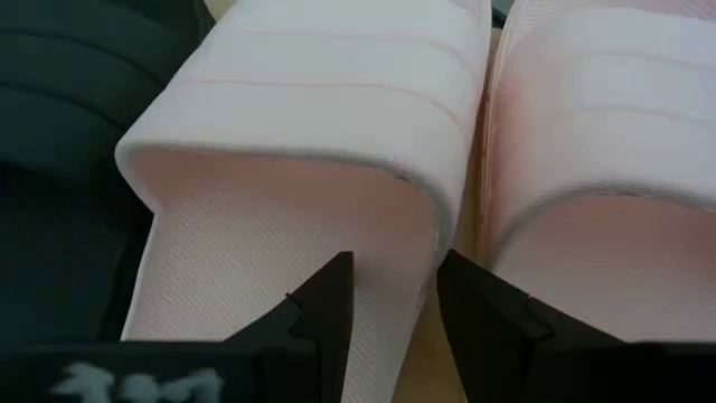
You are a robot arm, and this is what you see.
- For alignment with the pink slide at [294, 151], is a rightward move of the end effector required?
(A) Yes
(B) No
- B
- Looking through the wrist camera, do I go up or down to face the pink slide at [294, 151] head-on?
(A) up
(B) down
- A
